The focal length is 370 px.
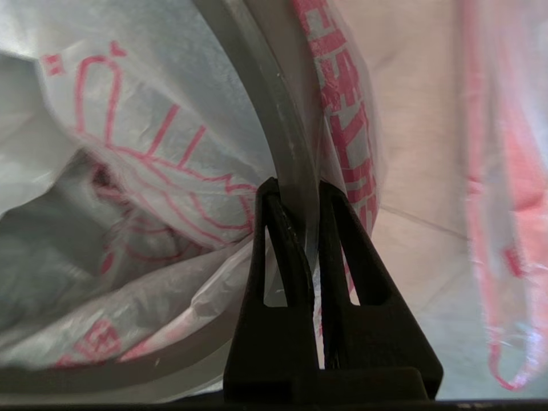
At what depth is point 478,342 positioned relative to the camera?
56.1 centimetres

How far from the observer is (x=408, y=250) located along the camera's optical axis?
0.471m

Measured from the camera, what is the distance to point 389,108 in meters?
0.359

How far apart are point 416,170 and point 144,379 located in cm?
34.5

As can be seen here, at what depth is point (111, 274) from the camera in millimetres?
204

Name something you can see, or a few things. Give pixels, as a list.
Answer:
- hoop (267, 103)

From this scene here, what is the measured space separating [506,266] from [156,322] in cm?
35.8

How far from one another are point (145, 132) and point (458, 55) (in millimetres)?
290

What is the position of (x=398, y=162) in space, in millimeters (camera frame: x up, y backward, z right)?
(47, -400, 136)

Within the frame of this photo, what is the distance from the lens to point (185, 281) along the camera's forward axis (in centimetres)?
17.8

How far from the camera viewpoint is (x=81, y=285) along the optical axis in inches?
7.95

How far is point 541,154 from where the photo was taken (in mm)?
244

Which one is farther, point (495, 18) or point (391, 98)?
point (391, 98)

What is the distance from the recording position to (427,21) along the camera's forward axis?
0.304 metres

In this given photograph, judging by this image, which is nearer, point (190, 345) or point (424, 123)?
point (190, 345)

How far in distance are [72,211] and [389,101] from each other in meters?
0.289

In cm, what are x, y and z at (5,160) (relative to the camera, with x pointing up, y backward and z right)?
(2.2, -18.0, -13.2)
